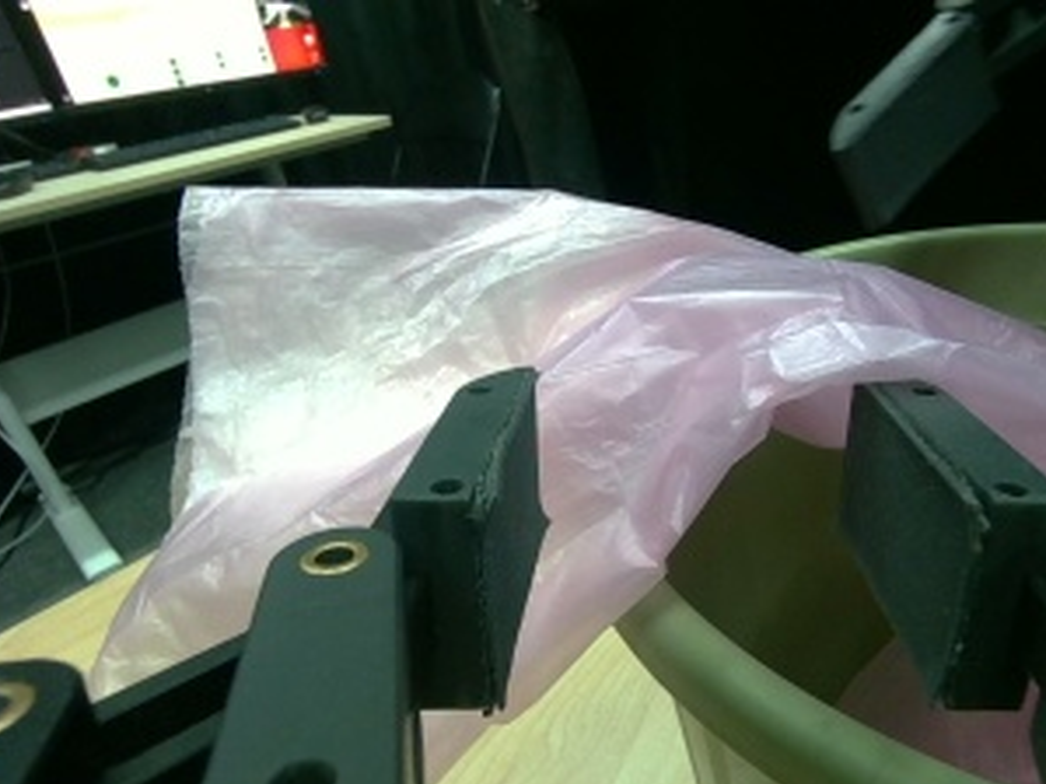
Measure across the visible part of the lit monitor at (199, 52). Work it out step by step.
Actual size ~ 59.0 cm
Edge pixels: (50, 52), (323, 52)
Size in the image = 323 - 50 = 273 px
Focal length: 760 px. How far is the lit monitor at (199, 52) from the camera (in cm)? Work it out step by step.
Distance = focal length * actual size / size in the image = 760 * 59.0 / 273 = 164.2 cm
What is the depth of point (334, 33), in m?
2.010
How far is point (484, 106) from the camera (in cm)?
206.8
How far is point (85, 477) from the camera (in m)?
1.888
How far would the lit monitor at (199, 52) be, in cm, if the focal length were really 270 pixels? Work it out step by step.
Distance = focal length * actual size / size in the image = 270 * 59.0 / 273 = 58.4 cm
